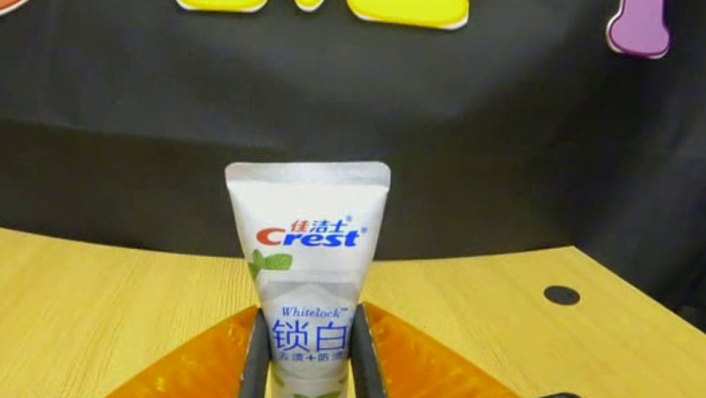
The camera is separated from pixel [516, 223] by 59.1 cm.
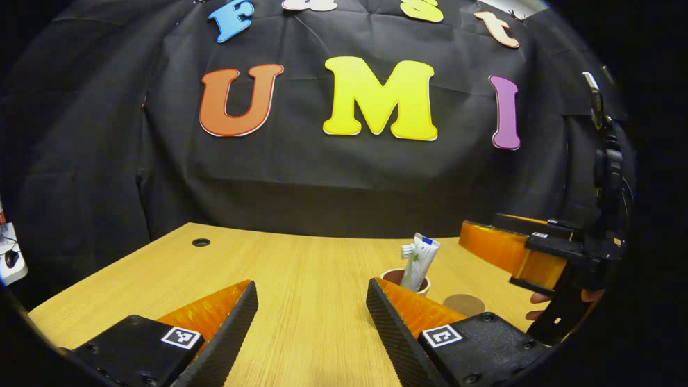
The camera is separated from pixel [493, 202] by 63.6 cm.
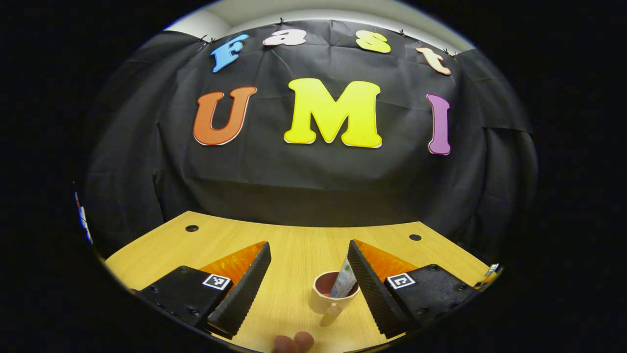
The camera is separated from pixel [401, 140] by 51.9 cm.
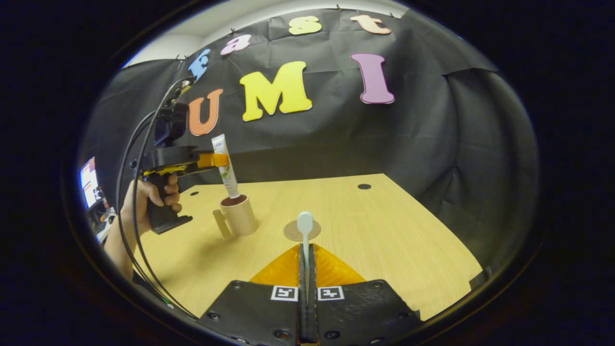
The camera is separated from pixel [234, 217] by 29.2 cm.
